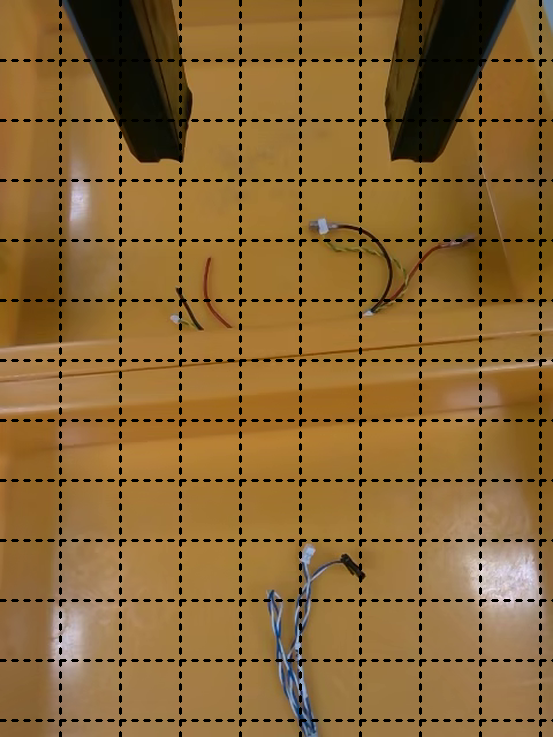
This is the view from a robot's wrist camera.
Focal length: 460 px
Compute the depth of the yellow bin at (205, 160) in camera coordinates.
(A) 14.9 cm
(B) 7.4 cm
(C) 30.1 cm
(C)
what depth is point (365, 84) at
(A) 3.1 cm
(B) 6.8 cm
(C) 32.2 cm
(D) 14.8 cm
(C)
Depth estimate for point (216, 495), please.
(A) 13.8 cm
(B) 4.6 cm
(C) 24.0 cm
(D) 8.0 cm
(C)
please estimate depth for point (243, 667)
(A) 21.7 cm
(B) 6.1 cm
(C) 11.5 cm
(A)
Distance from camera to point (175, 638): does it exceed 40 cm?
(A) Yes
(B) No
(B)
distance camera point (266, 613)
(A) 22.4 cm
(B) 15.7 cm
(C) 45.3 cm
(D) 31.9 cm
(A)
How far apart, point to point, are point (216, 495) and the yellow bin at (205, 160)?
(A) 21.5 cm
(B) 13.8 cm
(A)
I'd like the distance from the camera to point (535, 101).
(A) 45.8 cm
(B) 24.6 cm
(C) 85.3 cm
(B)
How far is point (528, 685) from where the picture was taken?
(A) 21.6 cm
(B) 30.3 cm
(A)
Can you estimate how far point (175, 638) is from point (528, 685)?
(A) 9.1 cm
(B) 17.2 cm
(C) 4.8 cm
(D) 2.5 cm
(B)
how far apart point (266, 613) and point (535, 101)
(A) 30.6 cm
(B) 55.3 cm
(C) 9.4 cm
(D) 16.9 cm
(A)
